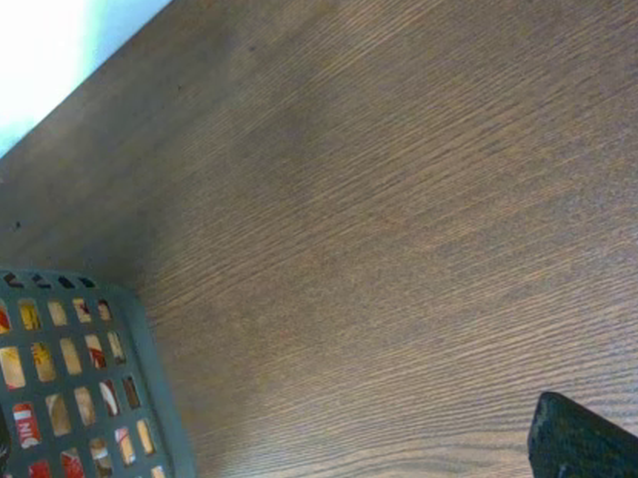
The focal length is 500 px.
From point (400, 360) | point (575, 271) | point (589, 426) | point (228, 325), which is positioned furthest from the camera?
point (228, 325)

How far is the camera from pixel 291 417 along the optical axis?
1.212ft

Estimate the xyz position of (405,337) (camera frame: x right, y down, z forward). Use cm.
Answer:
(5.6, 6.5, 33.6)

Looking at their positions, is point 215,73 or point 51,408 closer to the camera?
point 51,408

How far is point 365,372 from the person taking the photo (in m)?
0.35

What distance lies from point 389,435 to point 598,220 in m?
0.18

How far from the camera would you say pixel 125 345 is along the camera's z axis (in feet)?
1.31

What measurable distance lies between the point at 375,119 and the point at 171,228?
0.20 meters

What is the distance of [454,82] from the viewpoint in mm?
326

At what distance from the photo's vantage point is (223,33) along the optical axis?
40.2 cm

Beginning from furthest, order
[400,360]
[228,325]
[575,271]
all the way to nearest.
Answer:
[228,325] → [400,360] → [575,271]

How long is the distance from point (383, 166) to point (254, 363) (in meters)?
0.18

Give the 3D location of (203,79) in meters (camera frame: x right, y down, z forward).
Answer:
(-0.097, -0.134, 0.410)

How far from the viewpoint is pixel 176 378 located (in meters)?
0.41

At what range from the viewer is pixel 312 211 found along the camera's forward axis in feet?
1.20

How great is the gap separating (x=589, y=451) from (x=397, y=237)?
0.858 ft

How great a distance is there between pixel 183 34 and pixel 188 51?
17mm

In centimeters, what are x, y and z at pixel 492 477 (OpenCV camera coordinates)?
(10.5, 14.5, 31.1)

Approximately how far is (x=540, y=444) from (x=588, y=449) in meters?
0.01

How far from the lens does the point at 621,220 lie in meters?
0.29

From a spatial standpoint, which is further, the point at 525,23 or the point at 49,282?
the point at 49,282

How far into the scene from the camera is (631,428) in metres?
0.28

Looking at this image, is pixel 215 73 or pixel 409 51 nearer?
pixel 409 51
